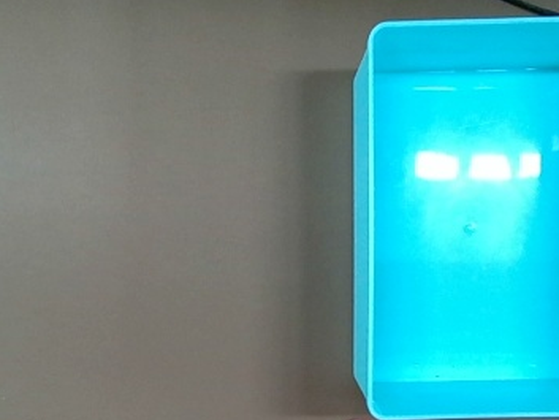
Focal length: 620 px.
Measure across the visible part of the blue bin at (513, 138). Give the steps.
Physical size ≈ 32.4 cm
Edge pixels: (517, 19), (517, 416)
Size in the image = 416 − 19 = 397 px
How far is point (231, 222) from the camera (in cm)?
60.0
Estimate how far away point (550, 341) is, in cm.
59.7
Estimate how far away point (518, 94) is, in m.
0.580
